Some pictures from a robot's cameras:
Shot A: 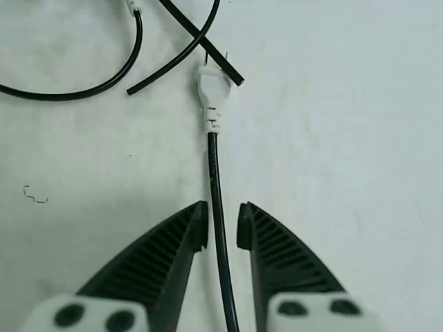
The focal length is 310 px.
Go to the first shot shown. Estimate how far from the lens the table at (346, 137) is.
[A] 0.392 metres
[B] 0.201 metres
B
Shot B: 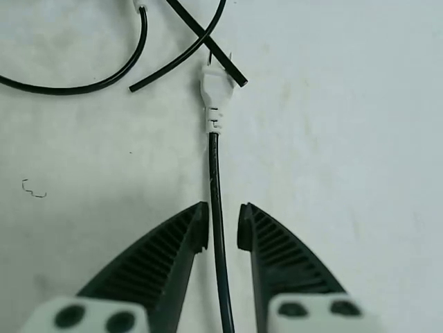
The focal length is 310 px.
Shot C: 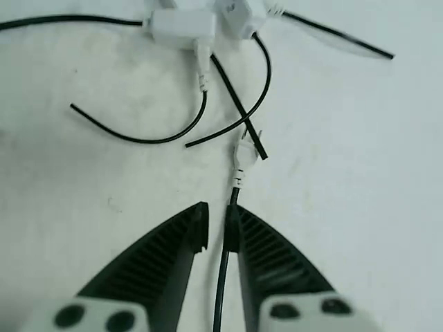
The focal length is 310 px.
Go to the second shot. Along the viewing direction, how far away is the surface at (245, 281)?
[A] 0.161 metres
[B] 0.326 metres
A
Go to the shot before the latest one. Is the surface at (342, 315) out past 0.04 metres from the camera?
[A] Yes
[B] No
A
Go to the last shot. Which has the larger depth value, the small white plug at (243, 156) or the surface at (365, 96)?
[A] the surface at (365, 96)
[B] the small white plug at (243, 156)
A
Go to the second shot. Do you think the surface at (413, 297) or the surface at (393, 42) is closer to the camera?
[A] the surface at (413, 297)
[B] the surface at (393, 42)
A
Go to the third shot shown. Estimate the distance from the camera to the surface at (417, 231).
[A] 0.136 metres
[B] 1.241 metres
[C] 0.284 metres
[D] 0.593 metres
C
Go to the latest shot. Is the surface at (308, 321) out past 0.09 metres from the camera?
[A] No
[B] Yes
A
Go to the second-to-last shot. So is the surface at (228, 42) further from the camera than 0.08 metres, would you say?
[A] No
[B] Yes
B
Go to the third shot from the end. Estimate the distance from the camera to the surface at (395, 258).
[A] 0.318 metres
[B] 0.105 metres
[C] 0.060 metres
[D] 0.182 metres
D
